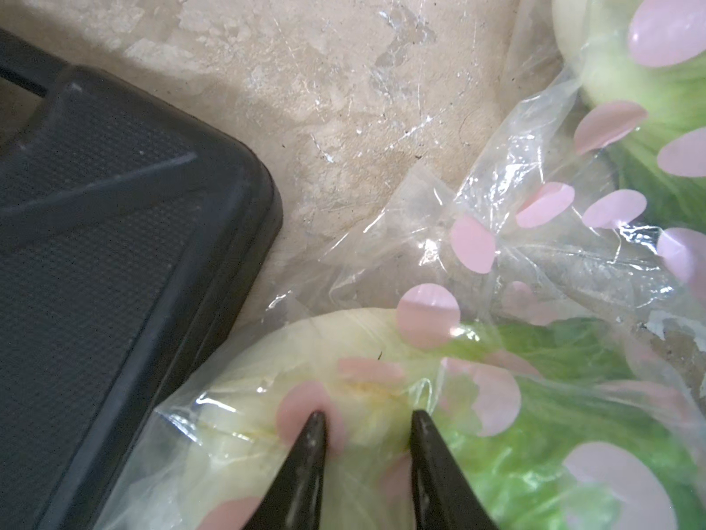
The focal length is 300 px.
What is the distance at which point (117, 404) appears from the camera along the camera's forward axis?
93 mm

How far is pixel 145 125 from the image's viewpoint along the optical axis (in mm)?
98

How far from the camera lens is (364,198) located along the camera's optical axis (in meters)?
0.17

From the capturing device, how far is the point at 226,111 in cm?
16.6

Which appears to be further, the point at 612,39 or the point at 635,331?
the point at 635,331

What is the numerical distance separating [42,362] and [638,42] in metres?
0.22

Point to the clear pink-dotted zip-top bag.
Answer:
[521,256]

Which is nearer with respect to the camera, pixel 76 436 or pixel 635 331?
pixel 76 436

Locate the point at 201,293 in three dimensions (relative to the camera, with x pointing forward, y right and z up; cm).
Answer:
(10.1, -4.9, -0.9)

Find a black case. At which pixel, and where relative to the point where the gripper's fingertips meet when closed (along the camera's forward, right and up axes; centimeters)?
(87, 230), offset (-0.1, -8.6, 5.9)

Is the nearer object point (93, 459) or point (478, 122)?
point (93, 459)

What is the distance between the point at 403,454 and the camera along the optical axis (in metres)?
0.09

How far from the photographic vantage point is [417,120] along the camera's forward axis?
0.17 metres

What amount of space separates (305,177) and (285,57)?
6.7 cm

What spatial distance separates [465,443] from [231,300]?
9.7cm

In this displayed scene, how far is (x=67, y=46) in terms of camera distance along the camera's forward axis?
0.535 feet

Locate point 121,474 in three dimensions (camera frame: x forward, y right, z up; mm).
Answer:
(102, -75, -64)

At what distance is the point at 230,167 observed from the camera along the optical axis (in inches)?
3.98
